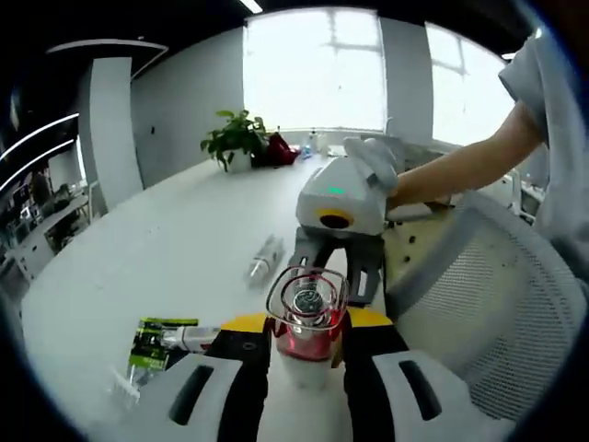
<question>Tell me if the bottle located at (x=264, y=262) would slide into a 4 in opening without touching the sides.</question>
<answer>Yes.</answer>
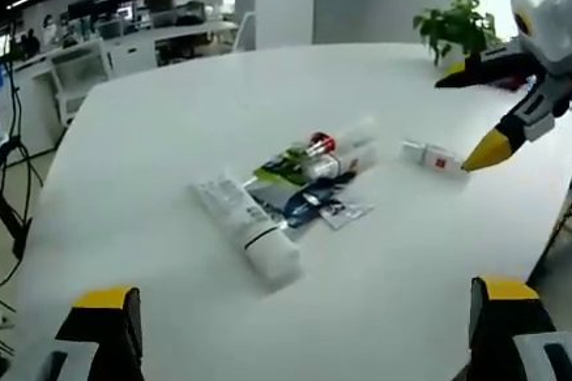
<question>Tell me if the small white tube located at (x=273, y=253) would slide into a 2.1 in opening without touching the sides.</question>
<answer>Yes.</answer>
